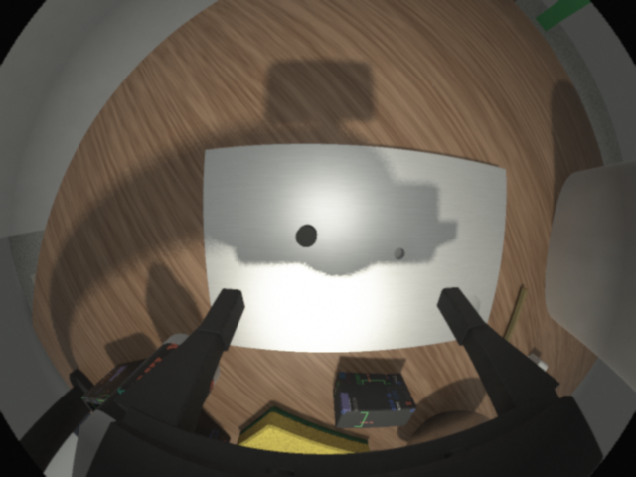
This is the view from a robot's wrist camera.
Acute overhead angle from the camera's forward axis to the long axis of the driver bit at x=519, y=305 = 6 deg
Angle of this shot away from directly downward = 8 deg
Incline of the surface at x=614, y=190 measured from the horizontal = 84 deg
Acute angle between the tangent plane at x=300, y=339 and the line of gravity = 90 deg
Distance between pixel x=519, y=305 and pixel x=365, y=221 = 17 centimetres
